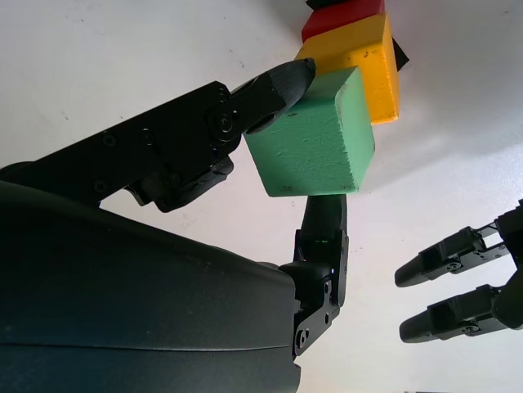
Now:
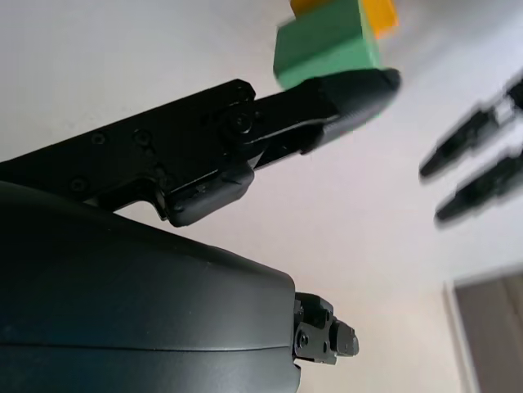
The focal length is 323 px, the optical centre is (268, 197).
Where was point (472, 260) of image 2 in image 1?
[435, 380]
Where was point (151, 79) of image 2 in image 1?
[155, 100]
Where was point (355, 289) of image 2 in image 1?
[307, 371]
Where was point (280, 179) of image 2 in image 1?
[257, 236]
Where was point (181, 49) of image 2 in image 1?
[191, 81]
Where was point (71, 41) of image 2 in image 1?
[89, 42]
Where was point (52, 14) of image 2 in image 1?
[79, 13]
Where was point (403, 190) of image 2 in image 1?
[378, 285]
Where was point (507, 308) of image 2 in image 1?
out of view
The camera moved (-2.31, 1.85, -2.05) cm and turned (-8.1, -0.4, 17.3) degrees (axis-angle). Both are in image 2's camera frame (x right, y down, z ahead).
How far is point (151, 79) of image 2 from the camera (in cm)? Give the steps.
In image 1: (155, 100)
Lens distortion: small
Corrected for the turn = (155, 100) rotated by (8.1, 0.4, -17.3) degrees = (121, 89)
Parallax in x = 121 - 151 = -30 px
Pixels from centre = 121 - 268 = -147 px
Depth = (focal length * move right - pixels from centre * move ahead) / parallax = (323 * (-2.31) - (-147) * (-2.05)) / (-30) = (-746.13 - 301.35) / (-30) = -1047.48 / (-30) = 34.9 cm
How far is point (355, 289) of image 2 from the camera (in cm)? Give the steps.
In image 1: (307, 371)
Lens distortion: small
Corrected for the turn = (307, 371) rotated by (8.1, 0.4, -17.3) degrees = (347, 299)
Parallax in y = 299 - 289 = 10 px
Pixels from centre = 299 - 197 = 102 px
Depth = (focal length * move down - pixels from centre * move ahead) / parallax = (323 * 1.85 - 102 * (-2.05)) / 10 = (597.55 - (-209.1)) / 10 = 806.65 / 10 = 80.7 cm
